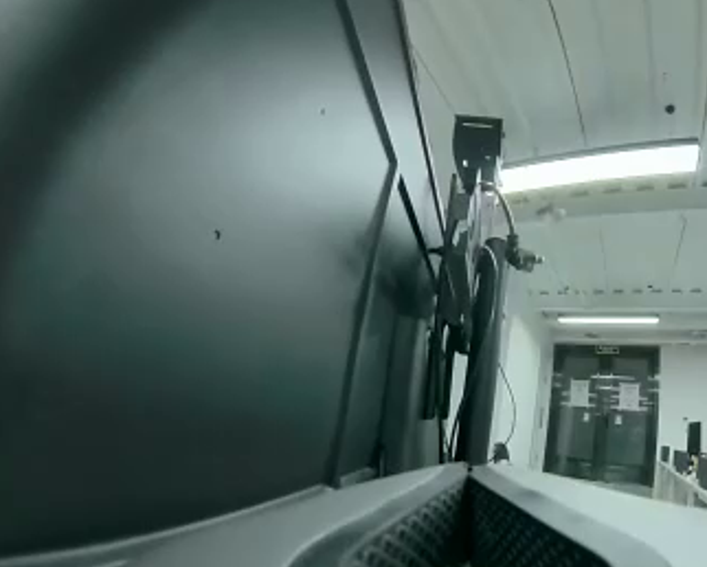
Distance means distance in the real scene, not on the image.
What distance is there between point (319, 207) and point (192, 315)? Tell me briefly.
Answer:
As the crow flies, point (319, 207) to point (192, 315) is 4.7 inches.
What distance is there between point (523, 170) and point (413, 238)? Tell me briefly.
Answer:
As the crow flies, point (523, 170) to point (413, 238) is 56.6 inches.
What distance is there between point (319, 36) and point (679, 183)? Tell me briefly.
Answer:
As the crow flies, point (319, 36) to point (679, 183) is 102.3 inches.
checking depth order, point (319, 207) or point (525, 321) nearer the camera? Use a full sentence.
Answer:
Of point (319, 207) and point (525, 321), the lower depth value goes to point (319, 207).
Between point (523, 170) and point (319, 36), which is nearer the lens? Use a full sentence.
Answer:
Of point (523, 170) and point (319, 36), the one nearer the lens is point (319, 36).
